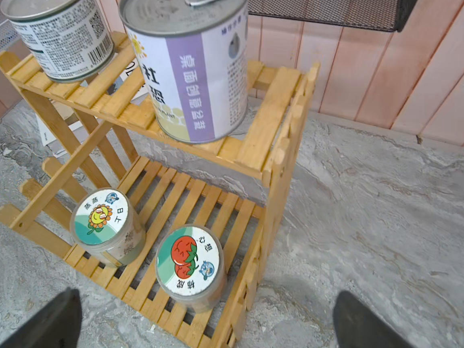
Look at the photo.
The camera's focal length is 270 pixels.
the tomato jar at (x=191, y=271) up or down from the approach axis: Down
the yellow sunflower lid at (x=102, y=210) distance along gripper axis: 24.0 centimetres
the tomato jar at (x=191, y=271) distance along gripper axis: 16.4 centimetres
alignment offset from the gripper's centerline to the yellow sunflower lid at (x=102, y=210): Left 14.7 centimetres, then down 15.0 centimetres
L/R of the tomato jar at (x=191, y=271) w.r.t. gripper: Left
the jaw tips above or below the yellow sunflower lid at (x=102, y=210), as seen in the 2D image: Below
